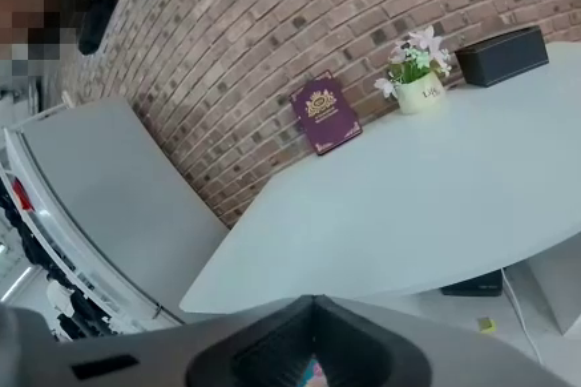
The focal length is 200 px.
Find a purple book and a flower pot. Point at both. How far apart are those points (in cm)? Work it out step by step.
Purple book: at (325, 113), depth ≈ 57.4 cm
Flower pot: at (419, 77), depth ≈ 41.1 cm
Difference in the image plane ≈ 22.5 cm
Depth difference = 57.4 − 41.1 = 16.3 cm
Straight-line distance = √(difference in the image plane² + depth difference²) = √(22.5² + 16.3²) = 27.8 cm
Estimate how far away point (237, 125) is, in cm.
74.2
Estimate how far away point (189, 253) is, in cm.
75.3
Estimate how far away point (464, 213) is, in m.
0.176
